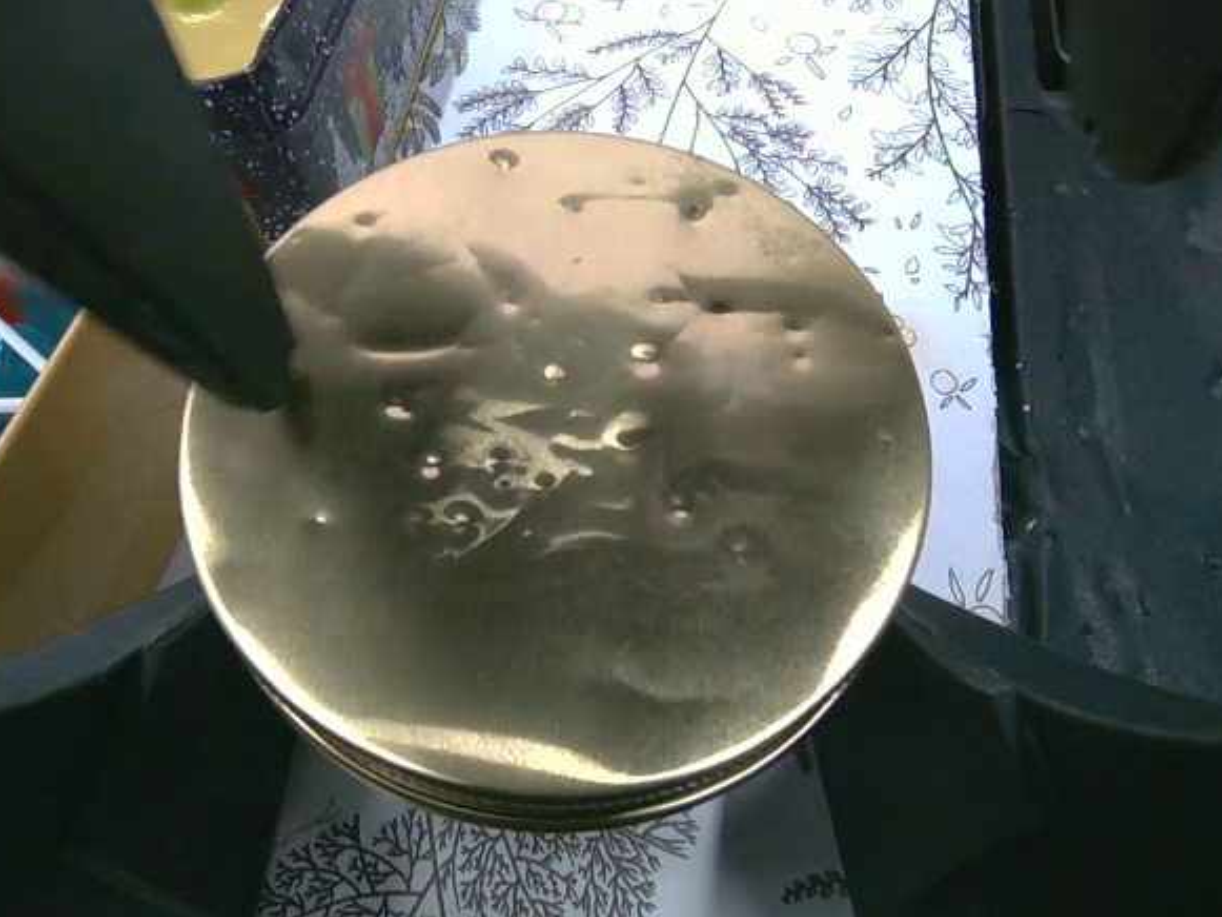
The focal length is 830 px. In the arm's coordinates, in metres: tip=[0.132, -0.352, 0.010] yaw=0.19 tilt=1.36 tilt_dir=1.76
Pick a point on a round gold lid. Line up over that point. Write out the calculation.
Round gold lid: pixel (571, 533)
Spot straight below the gripper: (554, 540)
Error right in the picture ≈ 0.002 m
Error up in the picture ≈ -0.023 m
Picture right, in the arm's axes = (cos(yaw), sin(yaw)) = (cos(0.19), sin(0.19)) = (0.982, 0.189)
Picture up, in the arm's axes = (-sin(yaw), cos(yaw)) = (-0.189, 0.982)
Move = error right × picture right + error up × picture up = 0.002 × (0.982, 0.189) + (-0.023) × (-0.189, 0.982) = (0.006, -0.022) m
Goal = tip + move = (0.132, -0.352) + (0.006, -0.022) = (0.138, -0.374) m
Distance to move = √(0.006² + (-0.022)²) = 0.023 m
Lined up already (within 0.02 m)? 0.023 ≥ 0.02, so no
